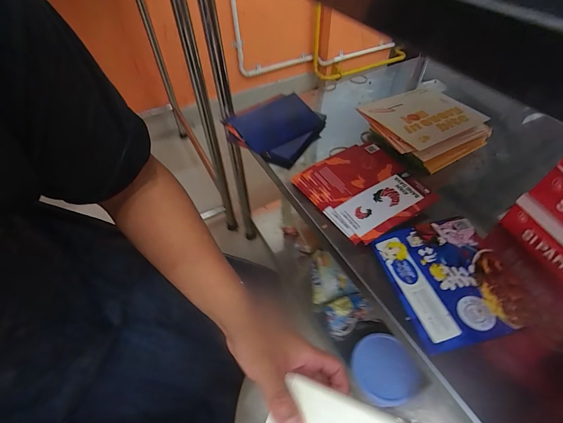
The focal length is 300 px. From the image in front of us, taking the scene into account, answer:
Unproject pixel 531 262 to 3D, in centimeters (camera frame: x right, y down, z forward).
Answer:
(37.5, 7.7, 44.4)

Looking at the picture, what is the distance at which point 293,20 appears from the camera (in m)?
1.463

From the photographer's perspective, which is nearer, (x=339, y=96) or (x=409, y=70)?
(x=339, y=96)

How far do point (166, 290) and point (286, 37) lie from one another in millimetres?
1544

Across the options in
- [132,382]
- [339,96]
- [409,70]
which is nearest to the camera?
[132,382]

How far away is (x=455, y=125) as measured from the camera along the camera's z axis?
1.748 feet

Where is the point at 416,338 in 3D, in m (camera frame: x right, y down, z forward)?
(0.172, 0.161, 0.377)

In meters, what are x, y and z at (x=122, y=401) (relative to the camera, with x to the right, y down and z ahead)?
(-0.244, 0.290, 0.453)

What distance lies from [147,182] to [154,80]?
1.053 metres

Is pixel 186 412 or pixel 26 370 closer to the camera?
pixel 26 370

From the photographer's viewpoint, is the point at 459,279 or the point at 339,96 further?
the point at 339,96

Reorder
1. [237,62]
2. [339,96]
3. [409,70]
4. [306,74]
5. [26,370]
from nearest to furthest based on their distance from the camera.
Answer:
[26,370] < [339,96] < [409,70] < [237,62] < [306,74]

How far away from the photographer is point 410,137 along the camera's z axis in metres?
0.521

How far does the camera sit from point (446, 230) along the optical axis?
1.500ft

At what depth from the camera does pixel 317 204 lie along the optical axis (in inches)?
20.30

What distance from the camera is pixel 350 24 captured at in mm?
1323

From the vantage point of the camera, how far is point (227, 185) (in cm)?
95.4

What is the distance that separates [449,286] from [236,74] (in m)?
1.349

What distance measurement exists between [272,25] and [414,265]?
5.132 ft

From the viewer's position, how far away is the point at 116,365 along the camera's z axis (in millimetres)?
458

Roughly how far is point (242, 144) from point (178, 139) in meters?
0.874

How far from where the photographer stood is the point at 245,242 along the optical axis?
1.066 metres

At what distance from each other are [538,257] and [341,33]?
1.313 meters
